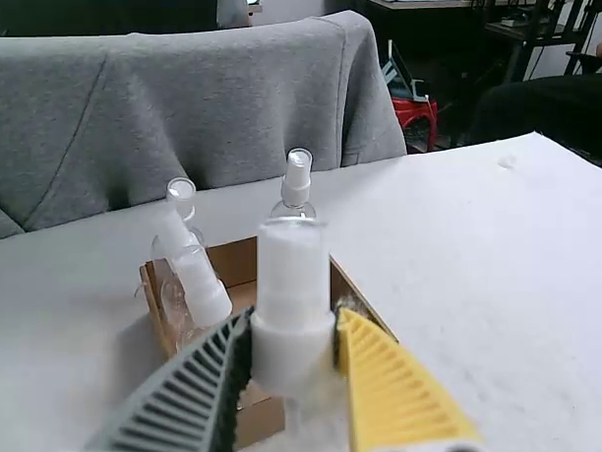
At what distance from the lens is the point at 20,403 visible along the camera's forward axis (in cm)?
32.1

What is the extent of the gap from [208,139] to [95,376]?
10.09 inches

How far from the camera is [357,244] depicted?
0.479 m

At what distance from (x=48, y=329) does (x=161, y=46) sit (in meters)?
0.262

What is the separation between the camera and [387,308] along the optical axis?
1.330ft

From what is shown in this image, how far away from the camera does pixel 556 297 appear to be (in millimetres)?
426

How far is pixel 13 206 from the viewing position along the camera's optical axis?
0.439 m

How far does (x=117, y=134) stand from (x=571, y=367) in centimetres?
45.4

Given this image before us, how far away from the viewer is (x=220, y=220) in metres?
0.504

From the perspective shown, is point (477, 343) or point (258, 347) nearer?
point (258, 347)

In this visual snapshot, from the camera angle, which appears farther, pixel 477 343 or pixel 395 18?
pixel 395 18

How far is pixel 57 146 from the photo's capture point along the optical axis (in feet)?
1.383

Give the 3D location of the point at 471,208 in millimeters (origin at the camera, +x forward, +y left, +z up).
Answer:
(544, -210, 22)

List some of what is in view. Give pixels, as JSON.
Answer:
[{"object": "cardboard box", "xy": [155, 288]}]

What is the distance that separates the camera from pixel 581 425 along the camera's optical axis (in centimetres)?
32.2

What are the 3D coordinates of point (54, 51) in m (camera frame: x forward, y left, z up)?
(0.374, 0.205, 0.145)

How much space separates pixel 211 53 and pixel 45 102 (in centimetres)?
15.2

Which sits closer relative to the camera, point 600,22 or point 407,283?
point 407,283
